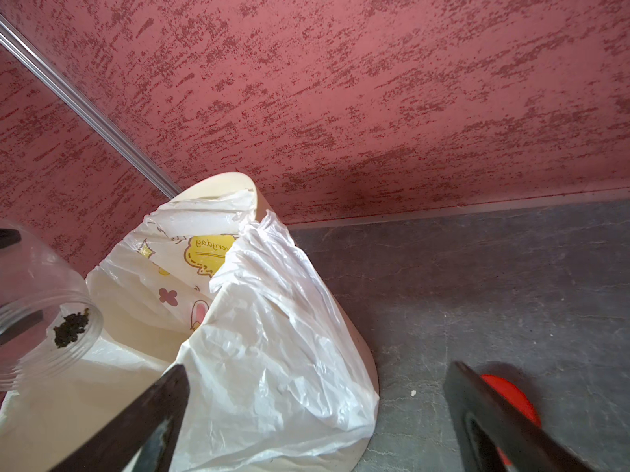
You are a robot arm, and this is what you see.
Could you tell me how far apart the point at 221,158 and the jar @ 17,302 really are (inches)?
Around 19.9 in.
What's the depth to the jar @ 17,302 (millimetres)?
Its depth is about 170 mm.
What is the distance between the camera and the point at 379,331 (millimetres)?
407 mm.
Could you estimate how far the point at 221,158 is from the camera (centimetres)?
Estimated at 62.8 cm.
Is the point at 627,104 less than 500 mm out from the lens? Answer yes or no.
Yes.
